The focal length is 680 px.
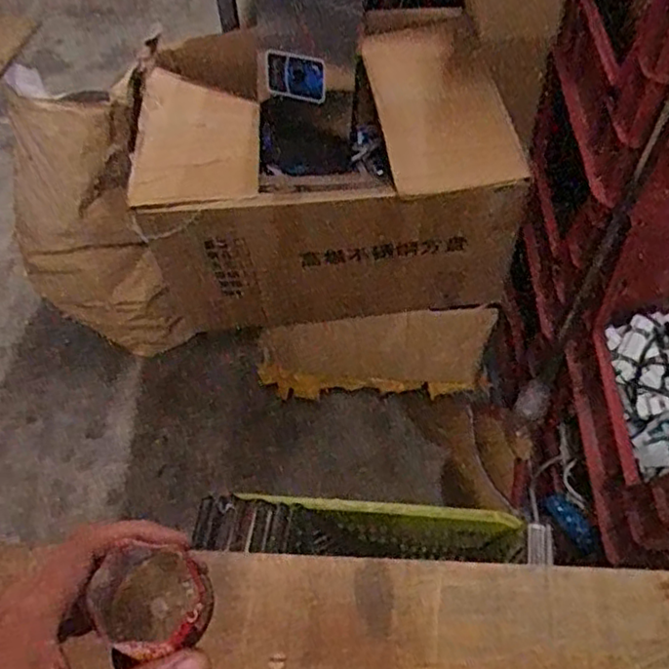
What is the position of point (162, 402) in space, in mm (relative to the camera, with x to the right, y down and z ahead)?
(-384, 151, 1513)

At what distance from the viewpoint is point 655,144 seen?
82.6 cm

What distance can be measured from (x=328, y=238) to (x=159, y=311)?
0.555 meters

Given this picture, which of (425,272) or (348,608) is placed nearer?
(348,608)

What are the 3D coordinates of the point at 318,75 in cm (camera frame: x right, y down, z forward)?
(-2.9, -46.8, 122.0)

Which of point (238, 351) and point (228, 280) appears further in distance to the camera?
point (238, 351)

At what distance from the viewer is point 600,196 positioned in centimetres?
93.6

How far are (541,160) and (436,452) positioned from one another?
24.47 inches

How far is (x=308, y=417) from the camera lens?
1444mm

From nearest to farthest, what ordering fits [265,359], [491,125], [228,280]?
[491,125], [228,280], [265,359]

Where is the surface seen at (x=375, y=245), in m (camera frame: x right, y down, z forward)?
(0.069, -0.148, 1.124)

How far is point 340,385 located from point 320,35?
67.8 centimetres

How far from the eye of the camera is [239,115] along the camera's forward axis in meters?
1.205

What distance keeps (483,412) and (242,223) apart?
2.055ft

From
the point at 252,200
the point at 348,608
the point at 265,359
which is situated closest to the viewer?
the point at 348,608

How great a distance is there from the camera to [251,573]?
0.554 m

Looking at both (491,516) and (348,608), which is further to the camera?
(491,516)

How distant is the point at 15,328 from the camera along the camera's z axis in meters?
1.570

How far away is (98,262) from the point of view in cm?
143.6

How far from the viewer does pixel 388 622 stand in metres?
0.534

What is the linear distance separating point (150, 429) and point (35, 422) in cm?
25.2

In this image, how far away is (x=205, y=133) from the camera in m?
1.112

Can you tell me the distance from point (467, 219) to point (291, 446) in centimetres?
66.0
